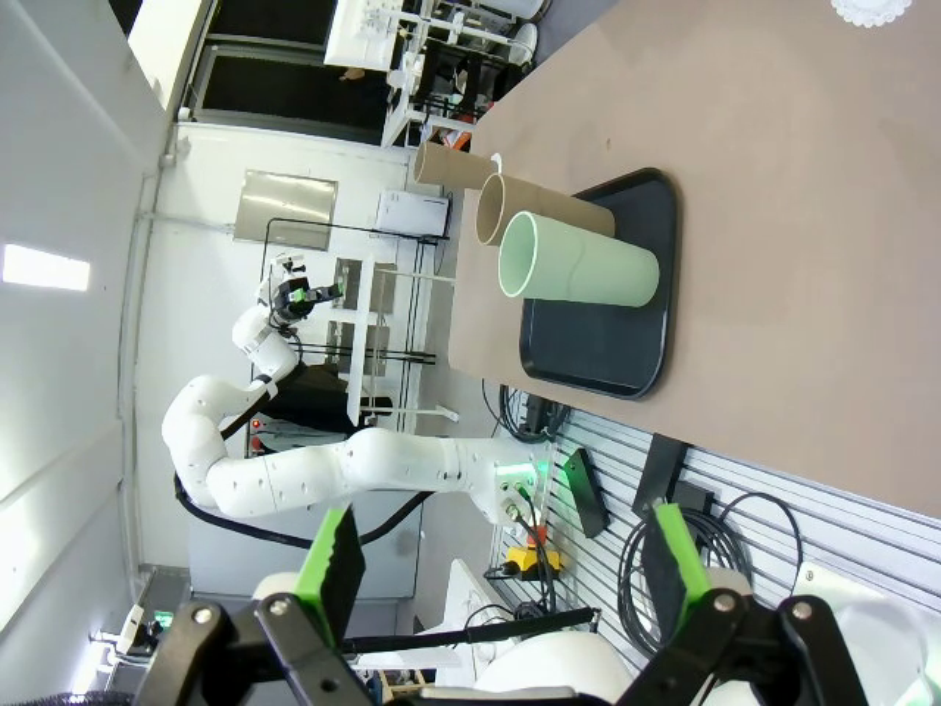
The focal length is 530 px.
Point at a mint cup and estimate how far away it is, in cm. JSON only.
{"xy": [556, 261], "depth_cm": 48.4}
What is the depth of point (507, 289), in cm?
53.3
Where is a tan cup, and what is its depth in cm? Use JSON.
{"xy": [505, 197], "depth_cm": 55.6}
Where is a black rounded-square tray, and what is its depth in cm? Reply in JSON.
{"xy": [606, 349], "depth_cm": 62.9}
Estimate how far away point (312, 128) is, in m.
4.243
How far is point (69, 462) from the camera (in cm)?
256.6
